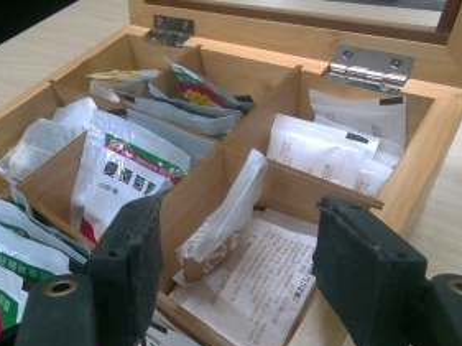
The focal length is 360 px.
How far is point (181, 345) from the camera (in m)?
0.120
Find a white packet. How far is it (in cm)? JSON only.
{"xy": [211, 243], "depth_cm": 12.3}
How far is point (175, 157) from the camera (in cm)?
15.8
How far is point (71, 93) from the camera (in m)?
0.222
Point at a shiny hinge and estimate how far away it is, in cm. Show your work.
Position in the image: (370, 70)
Endpoints: (332, 61), (407, 76)
Size in the image = √((407 - 332)² + (76 - 61)²) = 76 px
Real size ≈ 3.7 cm
Distance from the camera = focal length × real size / size in the image = 360 × 3.7 / 76 = 17.5 cm
